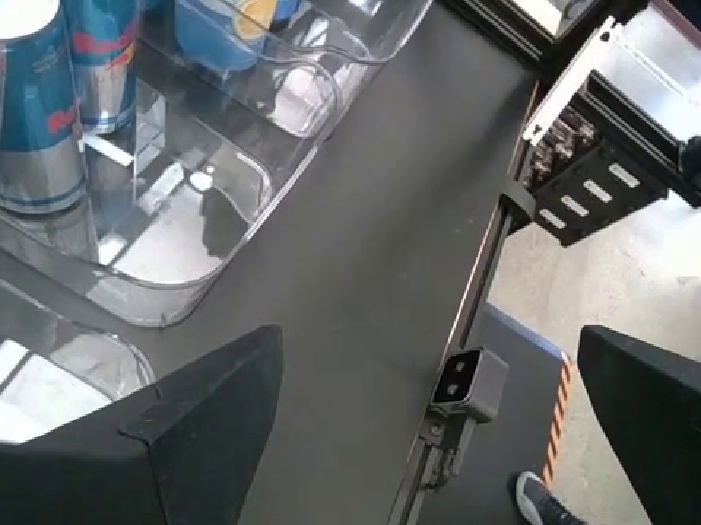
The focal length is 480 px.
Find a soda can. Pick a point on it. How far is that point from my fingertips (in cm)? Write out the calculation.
Where the fingertips would meet: at (433, 350), depth ~ 11.0 cm
Soda can: at (225, 50), depth ~ 36.9 cm
Ahead = object depth - fingertip depth = 36.9 - 11.0 = 25.9 cm
Right of the fingertips ~ -13.8 cm
Down from the fingertips ~ -19.0 cm
Straight-line distance = sqrt(ahead**2 + right**2 + down**2) = sqrt(25.9**2 + (-13.8)**2 + (-19.0)**2) = 35.0 cm
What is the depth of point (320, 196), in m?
0.373
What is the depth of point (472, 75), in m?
0.518
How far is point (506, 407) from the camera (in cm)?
131.6
